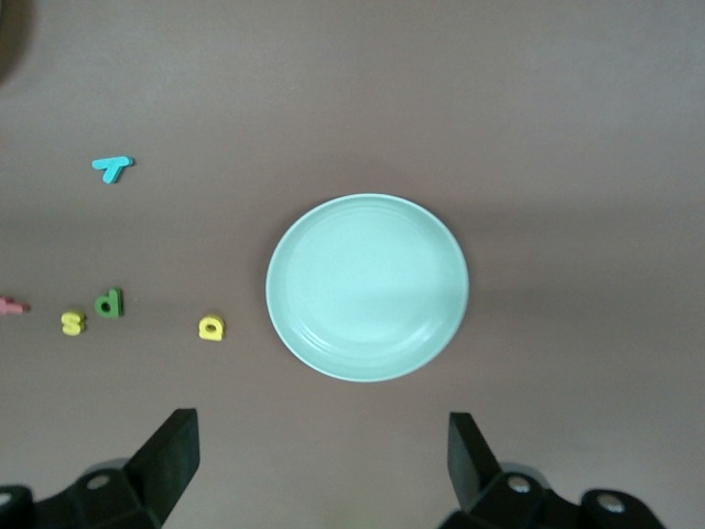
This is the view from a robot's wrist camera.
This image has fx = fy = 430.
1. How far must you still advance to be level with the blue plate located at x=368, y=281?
27.8 centimeters
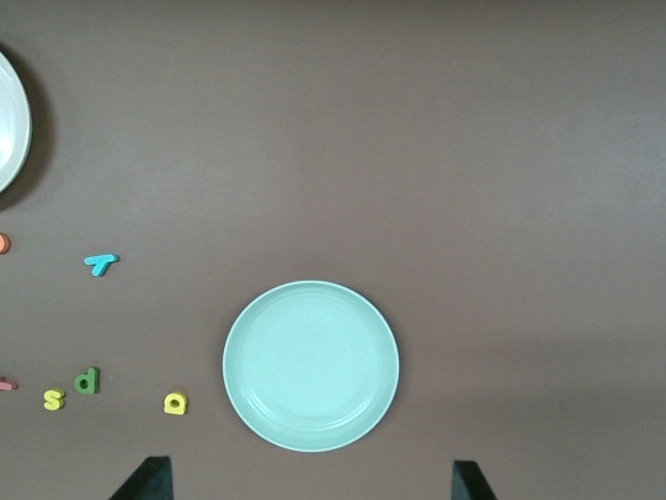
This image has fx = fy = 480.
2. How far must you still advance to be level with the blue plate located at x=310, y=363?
38.9 centimeters
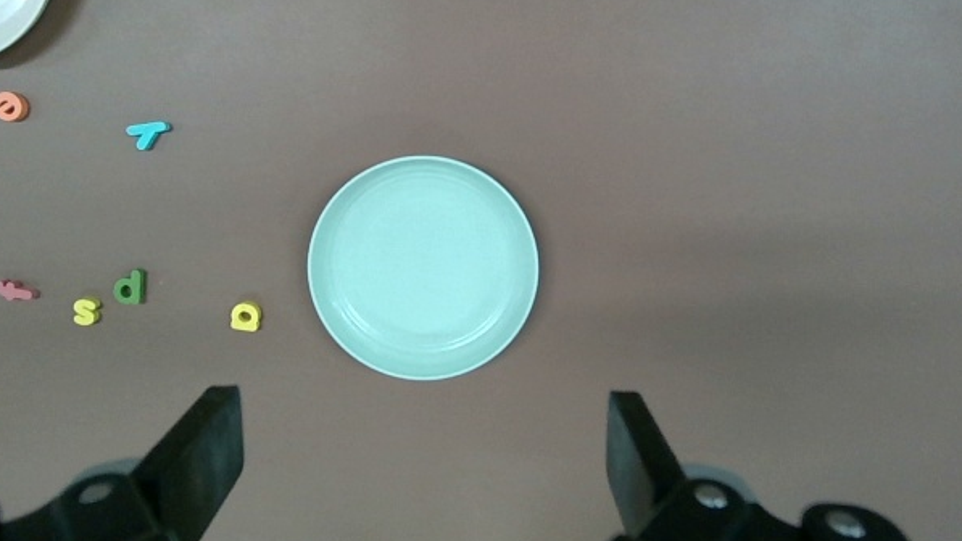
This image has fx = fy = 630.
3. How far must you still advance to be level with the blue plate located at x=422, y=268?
38.9 centimeters
